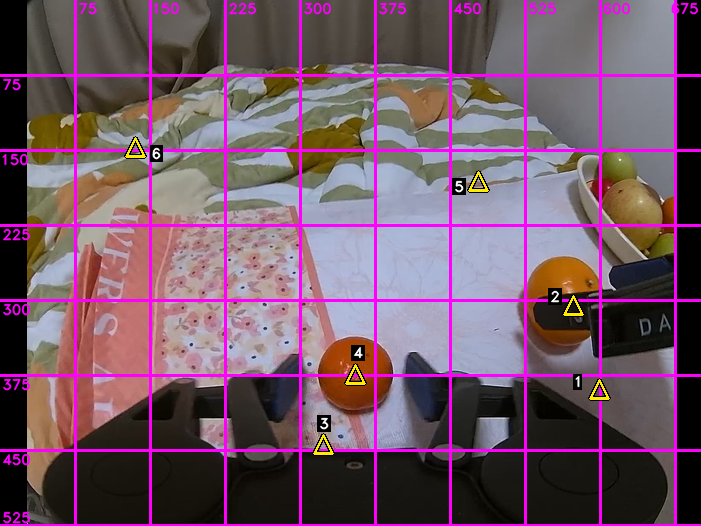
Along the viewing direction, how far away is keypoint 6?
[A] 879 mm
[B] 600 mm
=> [B] 600 mm
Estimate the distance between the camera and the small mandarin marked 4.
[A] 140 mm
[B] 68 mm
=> [A] 140 mm
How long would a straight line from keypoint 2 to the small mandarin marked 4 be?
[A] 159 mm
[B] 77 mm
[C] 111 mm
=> [C] 111 mm
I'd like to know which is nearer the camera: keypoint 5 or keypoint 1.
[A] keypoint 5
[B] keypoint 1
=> [B] keypoint 1
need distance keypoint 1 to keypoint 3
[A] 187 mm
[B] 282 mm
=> [A] 187 mm
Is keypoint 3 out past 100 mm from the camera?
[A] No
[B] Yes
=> [B] Yes
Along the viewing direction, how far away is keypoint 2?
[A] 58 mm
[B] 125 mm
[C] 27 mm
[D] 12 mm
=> [B] 125 mm
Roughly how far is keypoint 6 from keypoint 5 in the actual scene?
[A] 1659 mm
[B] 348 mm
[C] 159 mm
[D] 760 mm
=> [D] 760 mm
